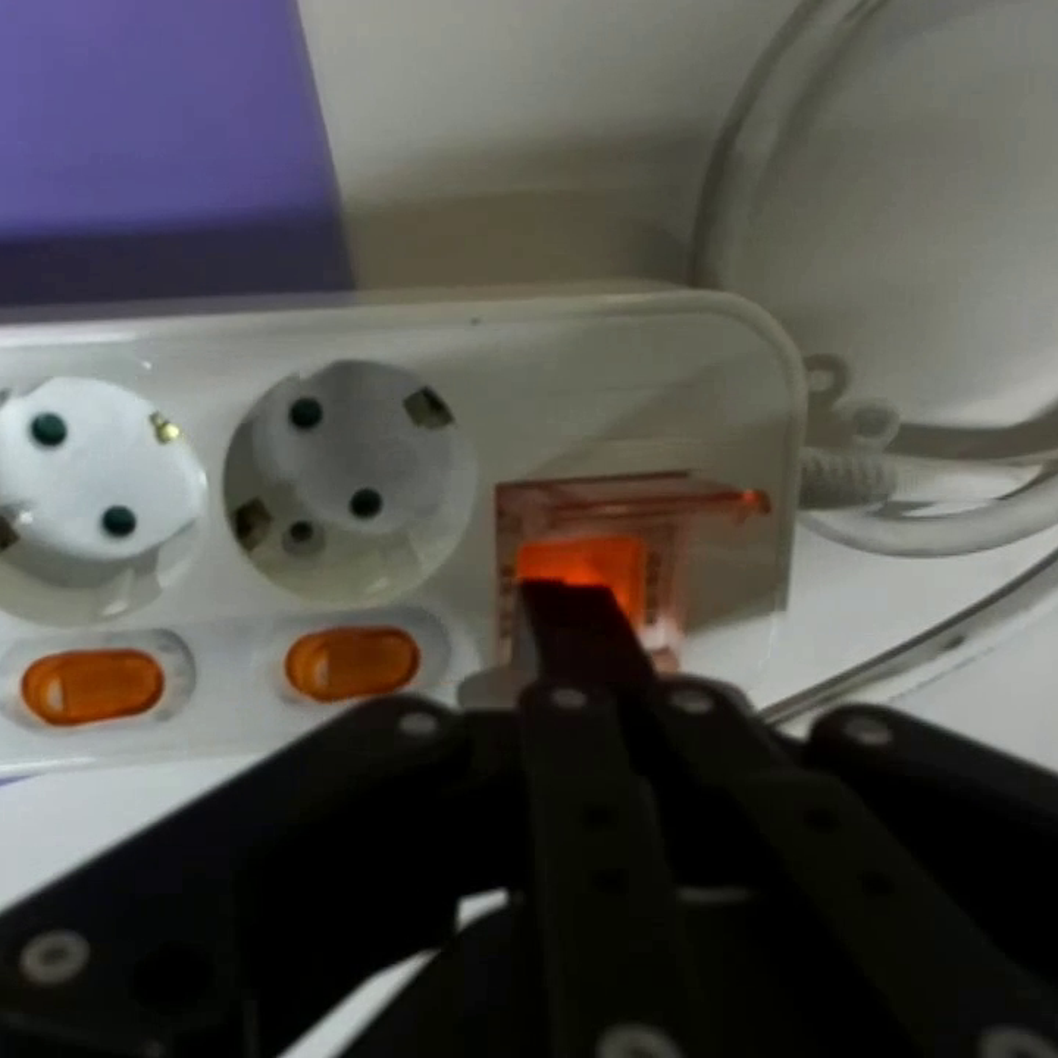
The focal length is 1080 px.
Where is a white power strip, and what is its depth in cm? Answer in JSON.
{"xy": [588, 387], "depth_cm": 16.9}
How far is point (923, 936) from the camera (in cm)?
8.1
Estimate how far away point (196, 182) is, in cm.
18.9
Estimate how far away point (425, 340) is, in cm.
16.3
